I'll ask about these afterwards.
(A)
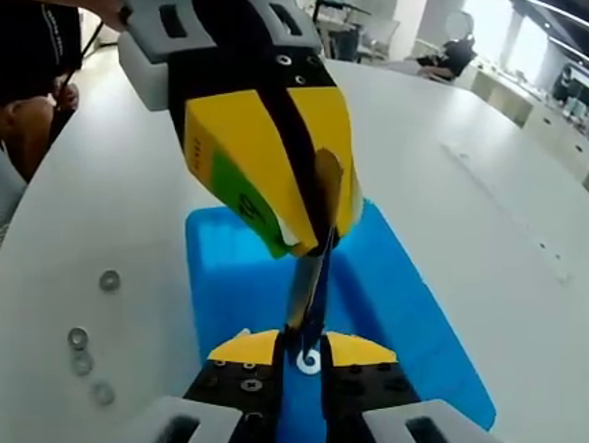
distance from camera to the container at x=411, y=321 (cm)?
15.3

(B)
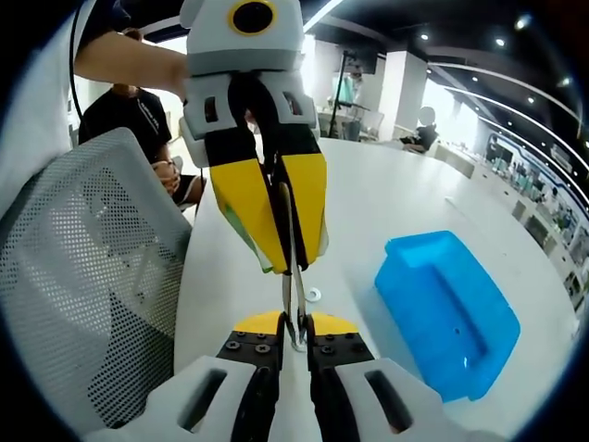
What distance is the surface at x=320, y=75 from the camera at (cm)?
280.3

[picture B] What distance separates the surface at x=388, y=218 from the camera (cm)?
29.5

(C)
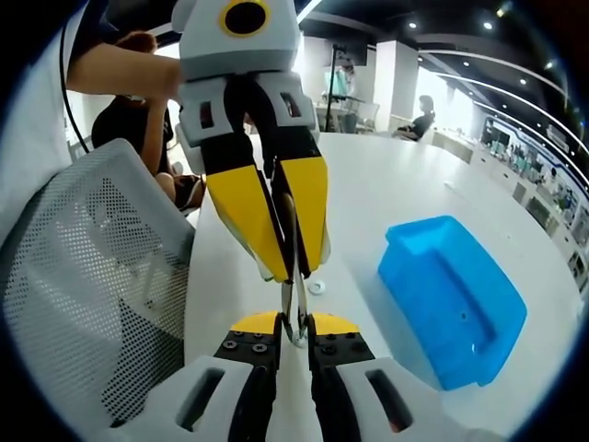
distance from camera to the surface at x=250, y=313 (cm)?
15.2

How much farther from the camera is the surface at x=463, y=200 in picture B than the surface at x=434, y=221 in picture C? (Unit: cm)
25.6

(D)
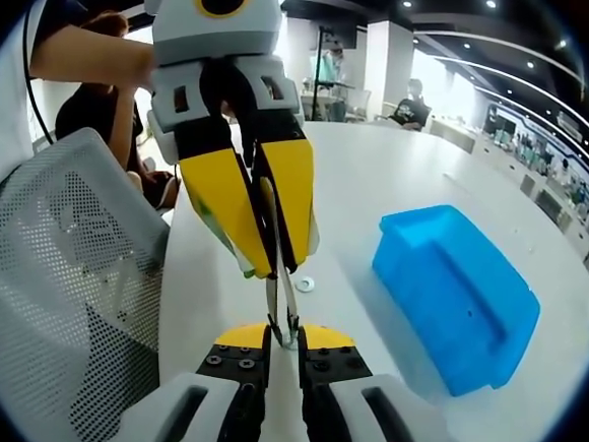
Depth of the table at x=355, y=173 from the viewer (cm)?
36.6

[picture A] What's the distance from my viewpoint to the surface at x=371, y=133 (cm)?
39.5

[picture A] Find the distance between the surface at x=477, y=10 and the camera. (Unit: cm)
283.8

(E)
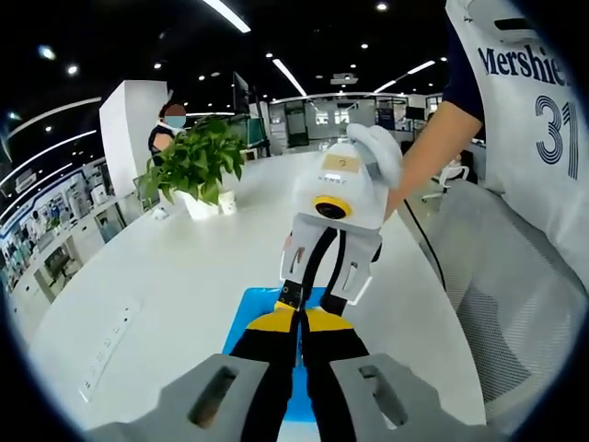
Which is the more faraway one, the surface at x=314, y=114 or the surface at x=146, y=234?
surface at x=314, y=114

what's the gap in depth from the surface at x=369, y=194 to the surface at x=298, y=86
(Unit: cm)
425.5

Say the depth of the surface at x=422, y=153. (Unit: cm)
21.1

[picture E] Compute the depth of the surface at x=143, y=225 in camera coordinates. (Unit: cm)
67.9

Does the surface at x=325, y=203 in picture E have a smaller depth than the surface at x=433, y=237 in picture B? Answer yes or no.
Yes.

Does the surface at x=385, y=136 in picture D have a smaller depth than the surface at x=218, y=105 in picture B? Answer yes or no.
No.

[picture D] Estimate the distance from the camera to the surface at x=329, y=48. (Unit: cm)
142.4

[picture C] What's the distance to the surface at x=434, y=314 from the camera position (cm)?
11.1

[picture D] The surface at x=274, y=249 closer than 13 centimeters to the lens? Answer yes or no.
Yes.

